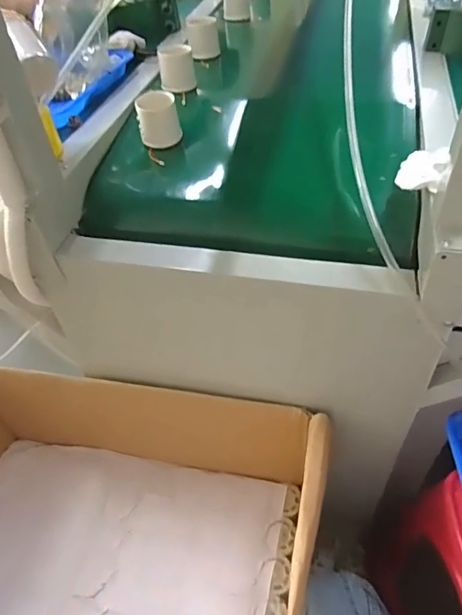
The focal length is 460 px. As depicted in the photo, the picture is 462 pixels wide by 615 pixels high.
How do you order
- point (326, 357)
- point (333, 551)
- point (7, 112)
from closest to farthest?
point (7, 112) < point (326, 357) < point (333, 551)

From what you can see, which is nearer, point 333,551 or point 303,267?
point 303,267

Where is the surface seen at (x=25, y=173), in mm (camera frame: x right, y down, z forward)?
(-216, -142, 480)

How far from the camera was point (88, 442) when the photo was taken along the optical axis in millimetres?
812

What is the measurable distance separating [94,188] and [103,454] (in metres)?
0.504

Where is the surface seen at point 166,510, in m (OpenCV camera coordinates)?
(-0.109, 0.345, 0.774)

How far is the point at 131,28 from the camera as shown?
84.0 centimetres

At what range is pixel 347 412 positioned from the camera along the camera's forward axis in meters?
0.642

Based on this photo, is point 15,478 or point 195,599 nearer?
point 195,599

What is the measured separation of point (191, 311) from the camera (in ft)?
2.114

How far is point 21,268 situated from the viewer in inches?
20.95

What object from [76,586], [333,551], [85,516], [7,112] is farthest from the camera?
[333,551]

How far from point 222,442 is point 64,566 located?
1.030 ft

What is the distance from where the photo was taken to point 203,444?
2.701 ft

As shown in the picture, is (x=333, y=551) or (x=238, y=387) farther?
(x=333, y=551)

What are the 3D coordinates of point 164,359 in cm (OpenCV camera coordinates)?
(-10.0, 7.8, 69.0)

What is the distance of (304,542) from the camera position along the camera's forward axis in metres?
0.502

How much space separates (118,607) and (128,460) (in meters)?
0.232

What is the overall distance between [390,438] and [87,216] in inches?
20.70

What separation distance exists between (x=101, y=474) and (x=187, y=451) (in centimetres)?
16.0

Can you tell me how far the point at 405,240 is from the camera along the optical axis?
49.0cm

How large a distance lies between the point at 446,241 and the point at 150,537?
2.097 feet

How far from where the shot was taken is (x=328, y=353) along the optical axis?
0.622 metres
